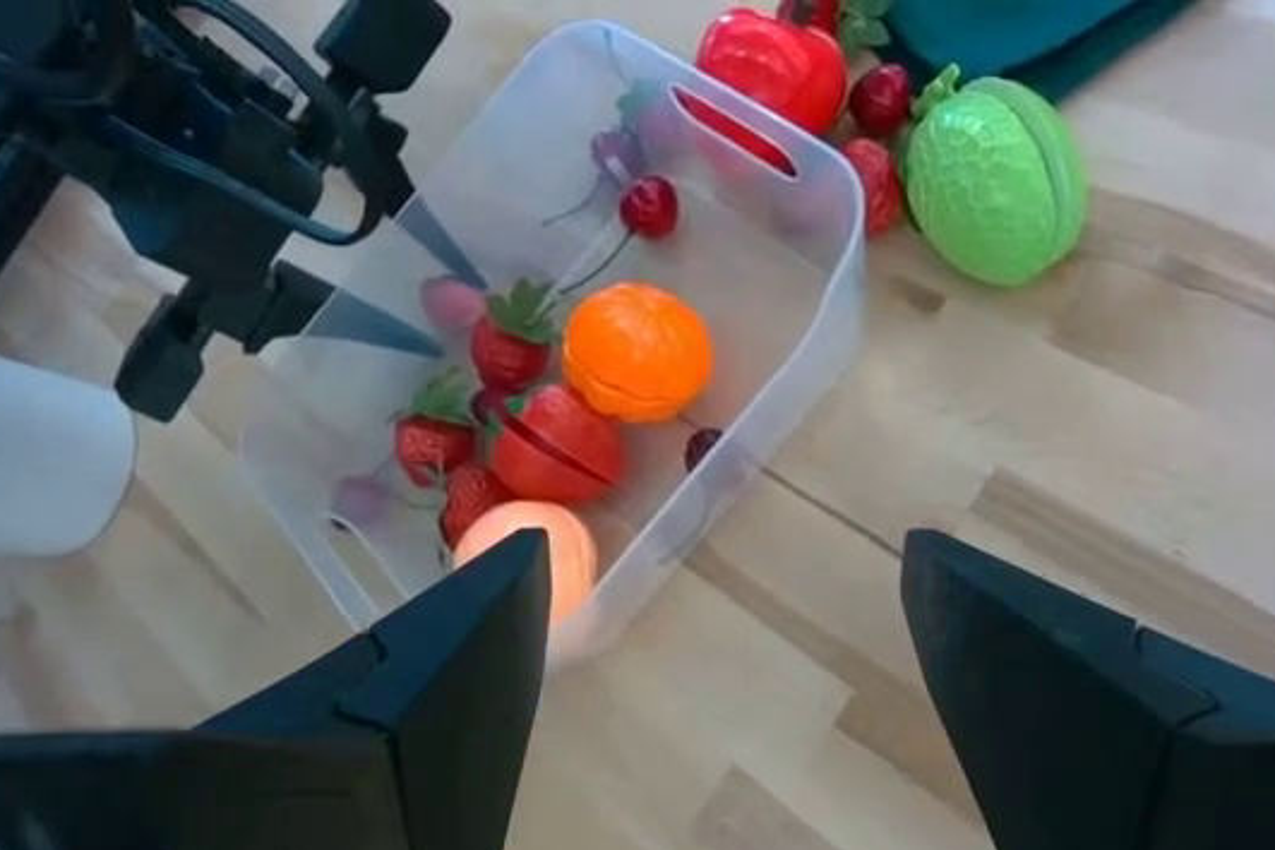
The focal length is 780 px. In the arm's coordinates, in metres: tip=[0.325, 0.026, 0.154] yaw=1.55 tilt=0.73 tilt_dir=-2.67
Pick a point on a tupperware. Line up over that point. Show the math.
Tupperware: pixel (774, 315)
Spot straight below the gripper: (904, 611)
Error right in the picture: about -0.039 m
Error up in the picture: about 0.110 m
Picture right, in the arm's axes = (cos(yaw), sin(yaw)) = (cos(1.55), sin(1.55)) = (0.021, 1.000)
Picture up, in the arm's axes = (-sin(yaw), cos(yaw)) = (-1.000, 0.021)
Move = error right * picture right + error up * picture up = -0.039 * (0.021, 1.000) + 0.110 * (-1.000, 0.021) = (-0.111, -0.037) m
New position = tip + move = (0.325, 0.026) + (-0.111, -0.037) = (0.214, -0.011) m
Distance to move = sqrt((-0.111)^2 + (-0.037)^2) = 0.117 m
Lined up to begin with (within 0.02 m)? 0.117 >= 0.02, so no
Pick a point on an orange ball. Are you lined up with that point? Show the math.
Orange ball: pixel (635, 351)
Spot straight below the gripper: (904, 611)
Error right in the picture: about -0.075 m
Error up in the picture: about 0.083 m
Picture right, in the arm's axes = (cos(yaw), sin(yaw)) = (cos(1.55), sin(1.55)) = (0.021, 1.000)
Picture up, in the arm's axes = (-sin(yaw), cos(yaw)) = (-1.000, 0.021)
Move = error right * picture right + error up * picture up = -0.075 * (0.021, 1.000) + 0.083 * (-1.000, 0.021) = (-0.085, -0.073) m
New position = tip + move = (0.325, 0.026) + (-0.085, -0.073) = (0.240, -0.047) m
Distance to move = sqrt((-0.085)^2 + (-0.073)^2) = 0.112 m
Lined up (within 0.02 m)? 0.112 >= 0.02, so no
